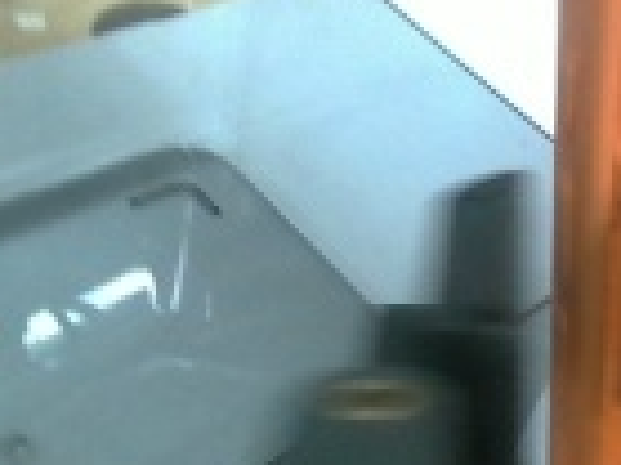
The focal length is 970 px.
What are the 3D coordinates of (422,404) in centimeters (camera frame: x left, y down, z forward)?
(-0.9, 1.3, 7.5)

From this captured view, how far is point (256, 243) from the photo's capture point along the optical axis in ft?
1.087

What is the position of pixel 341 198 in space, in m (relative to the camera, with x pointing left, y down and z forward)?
(-0.011, -0.010, 0.319)

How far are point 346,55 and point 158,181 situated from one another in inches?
3.65

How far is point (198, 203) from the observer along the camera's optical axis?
341 mm

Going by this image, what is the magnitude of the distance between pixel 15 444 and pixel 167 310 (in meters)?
0.060

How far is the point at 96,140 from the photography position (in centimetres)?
35.6

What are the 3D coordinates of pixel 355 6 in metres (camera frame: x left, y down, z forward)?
(-0.013, -0.060, 0.271)

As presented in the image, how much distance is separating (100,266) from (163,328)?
0.101ft

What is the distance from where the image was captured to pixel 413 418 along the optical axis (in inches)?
2.90

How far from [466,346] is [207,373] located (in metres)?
0.217

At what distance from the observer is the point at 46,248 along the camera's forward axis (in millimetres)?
319

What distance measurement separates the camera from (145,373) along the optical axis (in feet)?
0.950

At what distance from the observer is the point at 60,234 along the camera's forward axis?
32.3 centimetres

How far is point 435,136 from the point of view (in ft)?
0.866

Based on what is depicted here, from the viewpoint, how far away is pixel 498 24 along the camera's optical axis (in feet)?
1.486

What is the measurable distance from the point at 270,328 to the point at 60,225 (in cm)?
7.4
